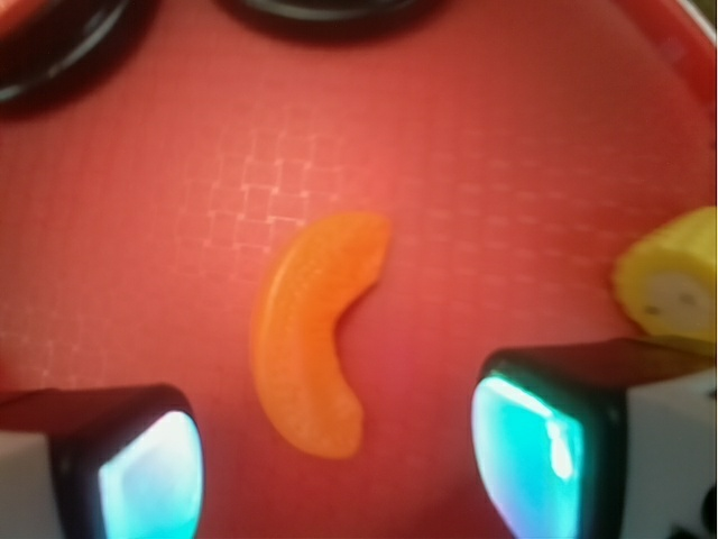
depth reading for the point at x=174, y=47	0.11 metres
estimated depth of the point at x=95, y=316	0.10 metres
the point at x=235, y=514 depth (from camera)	0.09 metres
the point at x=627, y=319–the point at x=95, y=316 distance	0.15 metres
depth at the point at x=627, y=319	0.10 metres
